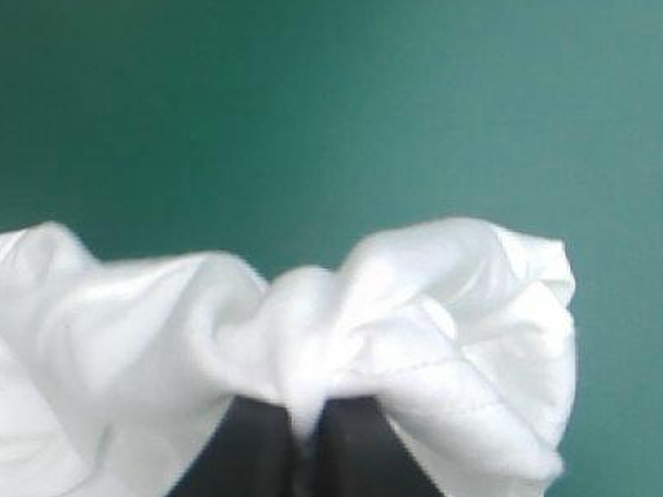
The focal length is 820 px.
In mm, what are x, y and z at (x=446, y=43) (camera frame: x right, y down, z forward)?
(37, -67, 265)

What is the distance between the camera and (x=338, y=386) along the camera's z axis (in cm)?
10.9

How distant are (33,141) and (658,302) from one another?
0.208 m

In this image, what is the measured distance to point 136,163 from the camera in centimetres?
27.3

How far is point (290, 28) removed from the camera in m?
0.275

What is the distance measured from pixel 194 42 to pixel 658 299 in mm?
169

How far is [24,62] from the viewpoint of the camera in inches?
11.30

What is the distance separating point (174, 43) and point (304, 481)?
20.3cm

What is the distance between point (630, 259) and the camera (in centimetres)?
24.5

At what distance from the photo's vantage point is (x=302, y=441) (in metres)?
0.108

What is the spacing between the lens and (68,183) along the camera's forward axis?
0.276 metres

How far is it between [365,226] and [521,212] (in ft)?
0.156

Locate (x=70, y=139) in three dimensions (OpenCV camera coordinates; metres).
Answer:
(-0.090, -0.038, 0.279)

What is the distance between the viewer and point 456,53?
0.867 feet

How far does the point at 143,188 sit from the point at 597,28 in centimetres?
15.5

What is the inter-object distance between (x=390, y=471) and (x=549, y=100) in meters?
0.191

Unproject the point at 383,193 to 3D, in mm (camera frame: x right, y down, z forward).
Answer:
(16, -18, 259)

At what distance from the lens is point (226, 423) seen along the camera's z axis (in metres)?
0.099
